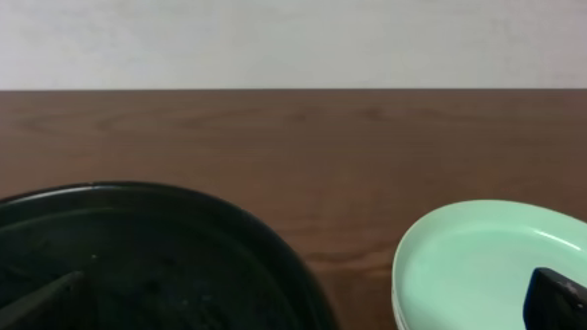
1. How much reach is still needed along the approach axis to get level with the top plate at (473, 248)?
18.0cm more.
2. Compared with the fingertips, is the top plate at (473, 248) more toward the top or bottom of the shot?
The top plate at (473, 248) is nearer the top of the shot than the fingertips.
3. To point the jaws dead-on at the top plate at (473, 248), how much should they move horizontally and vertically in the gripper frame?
It's 12.1cm right and 12.2cm down.
